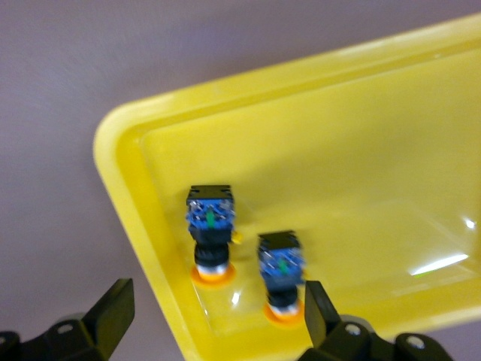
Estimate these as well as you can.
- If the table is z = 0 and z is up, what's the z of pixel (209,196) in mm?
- 22 mm
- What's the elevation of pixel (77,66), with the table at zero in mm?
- 0 mm
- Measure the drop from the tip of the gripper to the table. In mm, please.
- 89 mm
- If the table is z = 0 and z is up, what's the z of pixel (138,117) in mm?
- 26 mm
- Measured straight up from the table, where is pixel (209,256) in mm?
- 29 mm
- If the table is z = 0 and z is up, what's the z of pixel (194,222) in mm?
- 30 mm
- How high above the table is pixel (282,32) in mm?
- 0 mm
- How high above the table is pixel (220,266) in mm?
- 28 mm
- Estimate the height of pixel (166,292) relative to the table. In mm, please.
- 31 mm
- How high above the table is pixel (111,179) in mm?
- 31 mm
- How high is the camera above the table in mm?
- 222 mm
